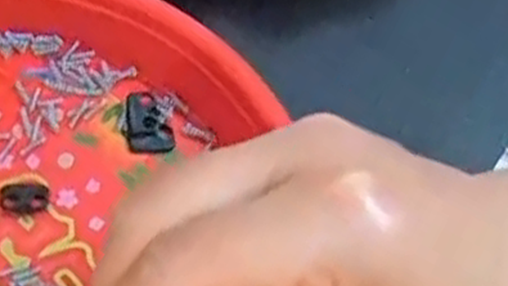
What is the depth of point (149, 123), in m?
0.325
